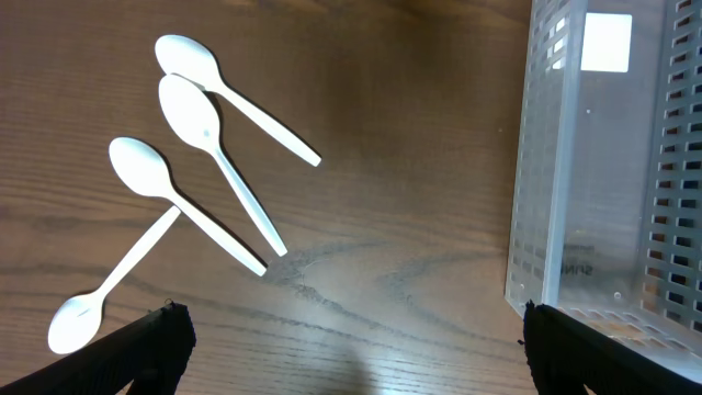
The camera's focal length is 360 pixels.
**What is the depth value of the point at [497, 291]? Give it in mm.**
290

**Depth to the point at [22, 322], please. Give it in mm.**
302

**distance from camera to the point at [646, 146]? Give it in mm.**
280

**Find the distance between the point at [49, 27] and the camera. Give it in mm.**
294

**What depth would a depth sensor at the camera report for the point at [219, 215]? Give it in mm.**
295

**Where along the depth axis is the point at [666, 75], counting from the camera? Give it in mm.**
272

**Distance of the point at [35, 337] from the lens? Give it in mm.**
302

